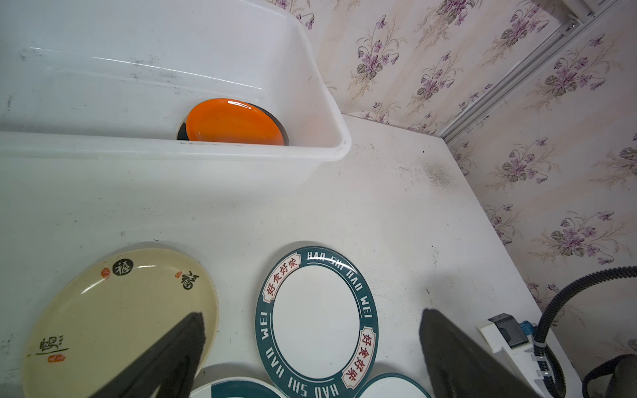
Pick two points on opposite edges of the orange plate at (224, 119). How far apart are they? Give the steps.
Physical size: about 13.8 cm
Edges: (187, 118), (274, 123)
Apparent size = sqrt((274 - 187)^2 + (123 - 118)^2) = 87 px
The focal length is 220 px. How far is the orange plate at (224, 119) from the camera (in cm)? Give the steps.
Distance = focal length * physical size / apparent size = 220 * 13.8 / 87 = 34.9 cm
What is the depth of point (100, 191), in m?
0.211
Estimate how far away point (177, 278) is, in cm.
26.3
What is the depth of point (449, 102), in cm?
70.8
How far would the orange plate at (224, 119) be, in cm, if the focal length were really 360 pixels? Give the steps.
Distance = focal length * physical size / apparent size = 360 * 13.8 / 87 = 57.1 cm
